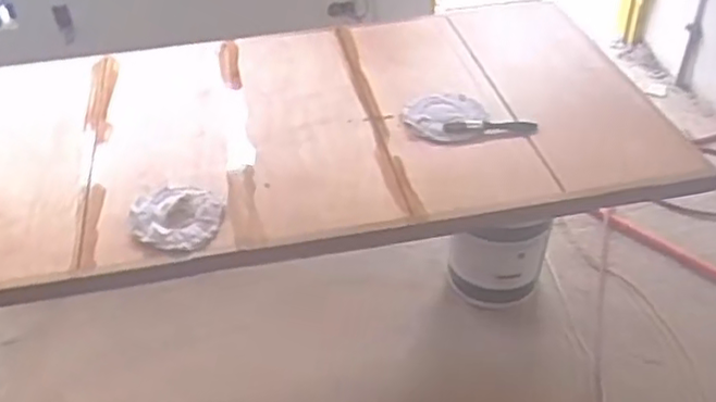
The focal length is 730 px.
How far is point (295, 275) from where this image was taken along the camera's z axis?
176.8cm

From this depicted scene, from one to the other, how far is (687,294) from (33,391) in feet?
5.299

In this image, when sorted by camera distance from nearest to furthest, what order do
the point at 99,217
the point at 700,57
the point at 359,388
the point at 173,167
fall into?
the point at 99,217 → the point at 173,167 → the point at 359,388 → the point at 700,57

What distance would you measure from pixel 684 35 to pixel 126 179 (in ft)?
5.473

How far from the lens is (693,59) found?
2072mm

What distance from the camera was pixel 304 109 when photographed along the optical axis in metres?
1.562

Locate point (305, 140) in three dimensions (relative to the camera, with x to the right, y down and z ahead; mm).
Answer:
(-103, -118, 1422)

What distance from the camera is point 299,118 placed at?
58.86 inches

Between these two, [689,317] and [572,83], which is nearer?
[572,83]

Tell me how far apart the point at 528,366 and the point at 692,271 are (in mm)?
548

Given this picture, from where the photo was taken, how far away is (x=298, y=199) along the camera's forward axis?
128.4 centimetres

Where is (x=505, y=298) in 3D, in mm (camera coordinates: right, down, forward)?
(368, 243, 1813)

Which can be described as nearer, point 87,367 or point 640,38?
point 87,367

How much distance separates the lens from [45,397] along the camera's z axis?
1.742m

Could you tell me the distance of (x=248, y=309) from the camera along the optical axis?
5.790 ft

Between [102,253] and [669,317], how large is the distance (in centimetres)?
130.1

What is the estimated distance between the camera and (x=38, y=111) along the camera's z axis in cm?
159.9

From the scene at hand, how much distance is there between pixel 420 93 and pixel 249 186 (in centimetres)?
45.1

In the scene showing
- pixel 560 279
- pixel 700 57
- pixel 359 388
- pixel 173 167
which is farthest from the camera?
pixel 700 57

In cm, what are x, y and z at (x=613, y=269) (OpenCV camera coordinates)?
(65.3, 17.7, 185.9)

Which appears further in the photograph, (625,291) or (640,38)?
(640,38)

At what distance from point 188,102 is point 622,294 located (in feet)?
3.719

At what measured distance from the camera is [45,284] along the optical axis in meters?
1.197
